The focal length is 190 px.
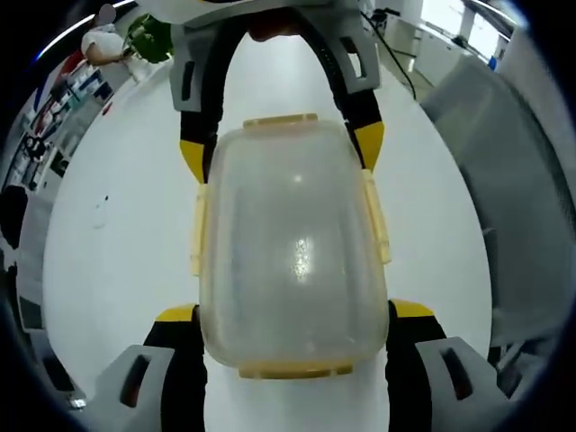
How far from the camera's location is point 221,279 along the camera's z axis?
106mm

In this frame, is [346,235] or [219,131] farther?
[219,131]

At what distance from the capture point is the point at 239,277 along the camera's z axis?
106mm

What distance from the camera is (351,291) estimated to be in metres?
0.097

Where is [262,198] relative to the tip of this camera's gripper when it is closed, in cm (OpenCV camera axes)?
(-1.8, -6.3, 0.2)

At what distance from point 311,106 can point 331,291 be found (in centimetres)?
25.7

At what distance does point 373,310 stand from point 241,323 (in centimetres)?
7.5

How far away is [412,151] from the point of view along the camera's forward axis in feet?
0.701

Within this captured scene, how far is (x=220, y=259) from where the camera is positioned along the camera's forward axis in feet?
0.367

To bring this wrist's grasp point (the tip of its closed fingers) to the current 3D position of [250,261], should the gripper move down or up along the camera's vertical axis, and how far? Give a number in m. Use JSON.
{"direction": "up", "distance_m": 0.024}

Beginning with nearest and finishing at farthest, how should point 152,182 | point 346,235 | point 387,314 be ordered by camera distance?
point 387,314
point 346,235
point 152,182

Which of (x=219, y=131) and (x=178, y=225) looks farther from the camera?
(x=219, y=131)

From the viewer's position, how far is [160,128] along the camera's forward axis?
0.885ft

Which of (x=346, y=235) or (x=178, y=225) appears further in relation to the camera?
(x=178, y=225)

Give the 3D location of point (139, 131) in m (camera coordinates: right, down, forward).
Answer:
(-0.332, -0.185, 0.281)

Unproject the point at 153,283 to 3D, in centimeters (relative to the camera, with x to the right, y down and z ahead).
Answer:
(-16.1, 7.6, 16.8)

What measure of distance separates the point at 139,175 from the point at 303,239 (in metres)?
0.290

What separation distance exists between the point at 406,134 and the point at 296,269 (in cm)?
25.4

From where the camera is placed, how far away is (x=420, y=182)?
7.71 inches

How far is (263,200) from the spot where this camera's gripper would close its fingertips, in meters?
0.064

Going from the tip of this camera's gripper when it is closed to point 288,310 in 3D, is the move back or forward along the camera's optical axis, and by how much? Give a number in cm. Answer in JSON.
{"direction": "back", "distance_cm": 2.9}

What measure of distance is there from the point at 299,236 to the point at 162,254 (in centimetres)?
17.0

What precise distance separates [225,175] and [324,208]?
0.253ft

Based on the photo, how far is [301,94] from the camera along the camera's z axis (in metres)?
0.266

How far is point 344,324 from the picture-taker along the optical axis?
8.9 cm

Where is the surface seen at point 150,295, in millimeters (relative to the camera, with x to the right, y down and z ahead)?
(-165, 91, 162)

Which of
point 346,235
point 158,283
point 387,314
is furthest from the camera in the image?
point 158,283
